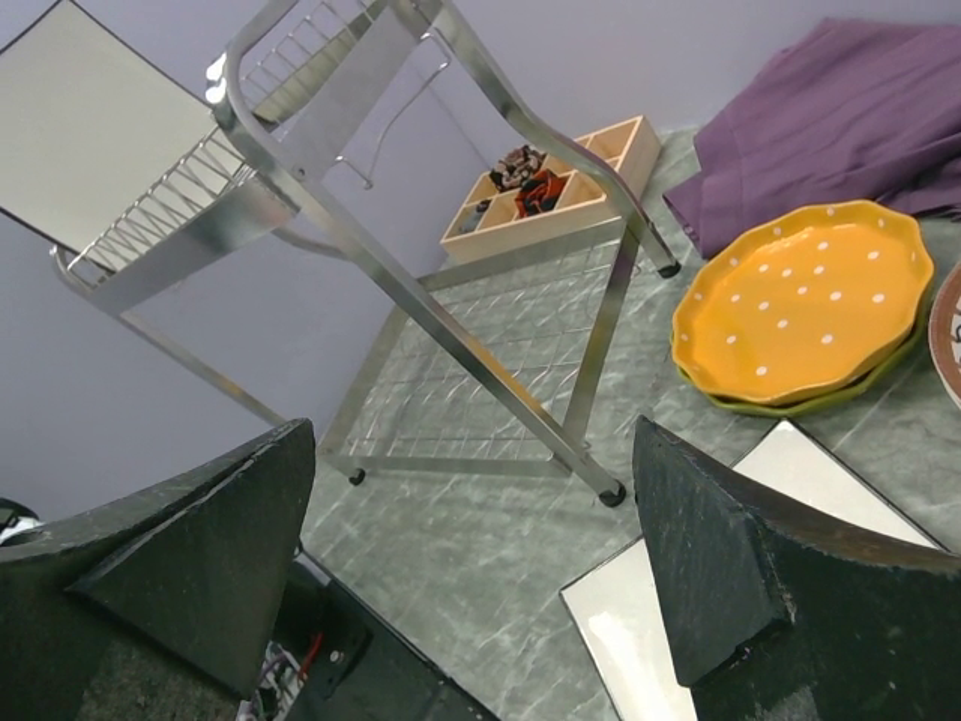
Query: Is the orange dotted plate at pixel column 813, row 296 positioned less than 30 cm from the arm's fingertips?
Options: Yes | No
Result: No
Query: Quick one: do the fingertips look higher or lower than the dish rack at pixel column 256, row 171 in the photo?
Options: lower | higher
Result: lower
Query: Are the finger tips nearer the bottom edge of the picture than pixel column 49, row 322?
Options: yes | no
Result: yes
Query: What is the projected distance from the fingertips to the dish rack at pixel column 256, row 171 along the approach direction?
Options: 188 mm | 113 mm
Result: 188 mm
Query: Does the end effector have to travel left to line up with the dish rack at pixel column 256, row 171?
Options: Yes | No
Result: Yes
